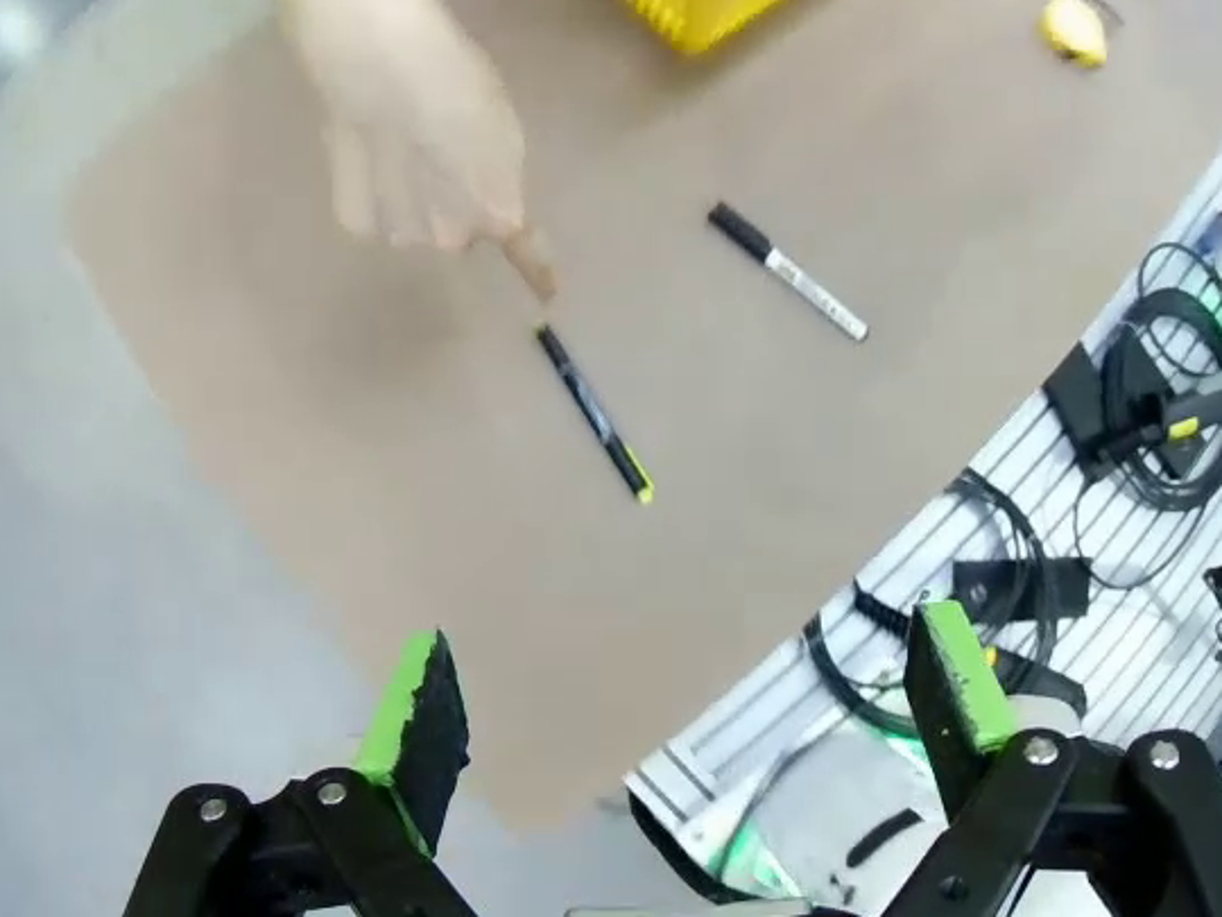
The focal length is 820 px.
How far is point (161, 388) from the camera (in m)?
0.499
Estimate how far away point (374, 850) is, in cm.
8.6
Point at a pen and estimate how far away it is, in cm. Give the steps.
Pixel: (743, 234)
Edge pixels: (712, 208), (865, 332)
Size in pixels = √((865 − 712)² + (332 − 208)²) = 197 px
Actual size ≈ 13.5 cm
Depth = focal length × actual size ÷ size in pixels = 820 × 13.5 ÷ 197 = 56.2 cm
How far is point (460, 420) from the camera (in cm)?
51.7
